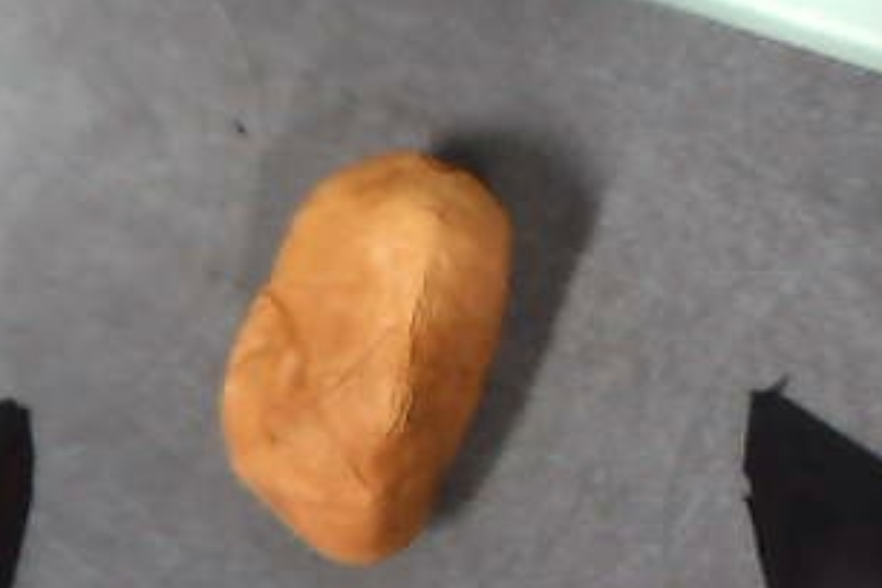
1. Before the grasp: does the potato located at <358, 361> fit within a 0.1 meters grip aperture?
Yes.
2. What is the depth value of the potato located at <358, 361>?
Roughly 0.275 meters.
3. The potato located at <358, 361> length?
Roughly 0.087 meters.
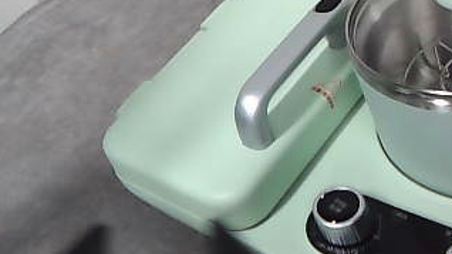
4. Before the grasp: does the knob located at <344, 220> fit within a 0.049 meters grip aperture?
Yes.
5. What is the depth value of the knob located at <344, 220>?
Roughly 0.393 meters.
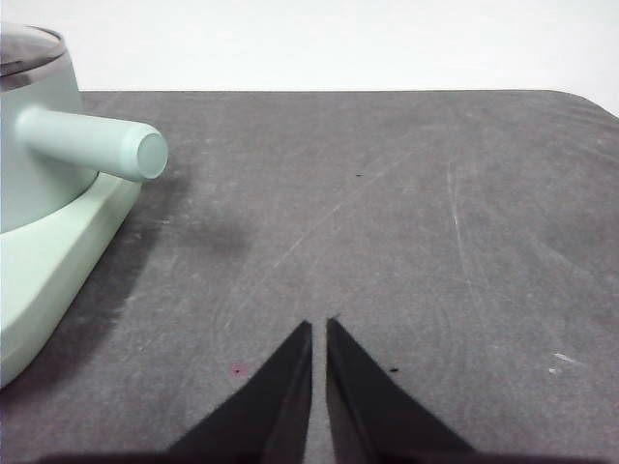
6. Before the grasp: does the handle located at <128, 150> fit within a 0.01 meters grip aperture?
No.
7. What is the depth value of the handle located at <128, 150>?
Roughly 0.224 meters.
